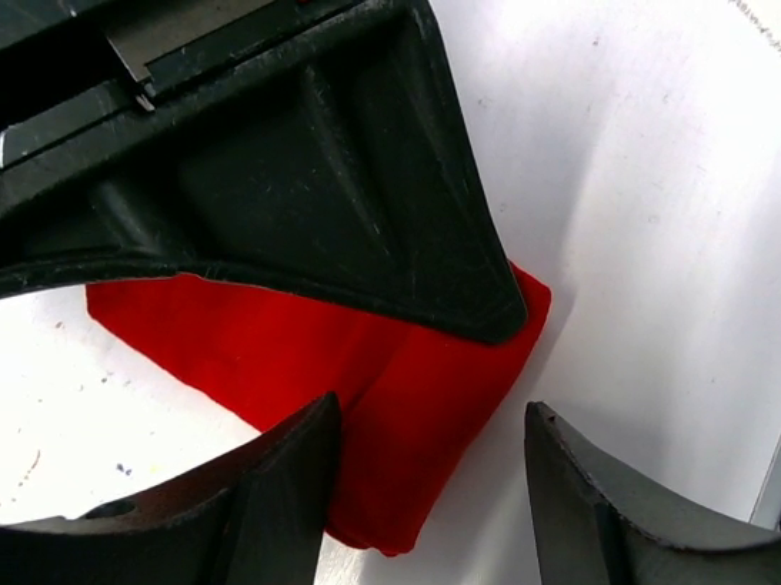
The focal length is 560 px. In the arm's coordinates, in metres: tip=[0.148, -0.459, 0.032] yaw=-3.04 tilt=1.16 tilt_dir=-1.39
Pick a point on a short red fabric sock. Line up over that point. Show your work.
Short red fabric sock: pixel (419, 388)
Going straight down, the gripper lands at: (431, 412)
Offset right in the picture ≈ -0.002 m
Offset up in the picture ≈ 0.004 m
Picture right, in the arm's axes = (cos(yaw), sin(yaw)) = (cos(-3.04), sin(-3.04)) = (-0.995, -0.101)
Picture up, in the arm's axes = (-sin(yaw), cos(yaw)) = (0.101, -0.995)
Move = offset right × picture right + offset up × picture up = -0.002 × (-0.995, -0.101) + 0.004 × (0.101, -0.995) = (0.002, -0.004) m
Target = tip + move = (0.148, -0.459) + (0.002, -0.004) = (0.150, -0.463) m
Distance to move = √(0.002² + (-0.004)²) = 0.004 m
Lined up before the move (within 0.02 m)? 0.004 < 0.02, so yes
